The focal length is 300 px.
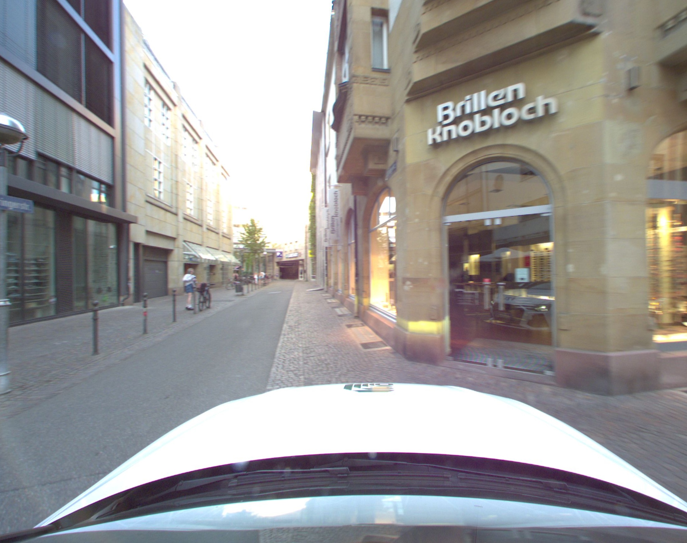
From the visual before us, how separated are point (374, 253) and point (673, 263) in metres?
6.11

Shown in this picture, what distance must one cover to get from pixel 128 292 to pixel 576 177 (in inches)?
683

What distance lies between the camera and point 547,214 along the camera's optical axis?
3.85 metres

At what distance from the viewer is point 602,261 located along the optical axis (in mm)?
3370

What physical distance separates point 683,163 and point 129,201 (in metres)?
19.9

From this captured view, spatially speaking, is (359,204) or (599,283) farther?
(359,204)

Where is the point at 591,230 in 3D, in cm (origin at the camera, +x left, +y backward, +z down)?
(-300, -343, -48)

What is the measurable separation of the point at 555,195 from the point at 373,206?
15.8ft

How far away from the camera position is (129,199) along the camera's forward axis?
15.6 metres

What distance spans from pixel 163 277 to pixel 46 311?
9.99 m

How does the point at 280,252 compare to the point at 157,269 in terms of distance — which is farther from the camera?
the point at 280,252

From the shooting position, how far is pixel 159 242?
19.3 meters

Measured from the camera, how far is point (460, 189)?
238 inches

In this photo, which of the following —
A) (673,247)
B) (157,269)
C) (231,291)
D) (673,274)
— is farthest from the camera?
(231,291)

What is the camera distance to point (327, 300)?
50.1 feet

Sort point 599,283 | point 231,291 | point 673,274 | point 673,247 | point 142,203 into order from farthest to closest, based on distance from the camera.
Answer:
point 231,291 → point 142,203 → point 673,247 → point 673,274 → point 599,283

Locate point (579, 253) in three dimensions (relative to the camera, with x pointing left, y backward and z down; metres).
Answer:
(-2.91, -3.50, -0.21)

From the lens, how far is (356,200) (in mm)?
9295

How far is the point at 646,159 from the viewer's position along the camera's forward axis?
3504mm

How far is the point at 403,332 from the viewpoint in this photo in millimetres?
5059

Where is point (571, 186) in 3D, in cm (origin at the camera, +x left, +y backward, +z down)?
(-284, -354, -104)

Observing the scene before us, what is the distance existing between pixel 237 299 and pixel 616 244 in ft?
60.0

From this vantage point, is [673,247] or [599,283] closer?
[599,283]
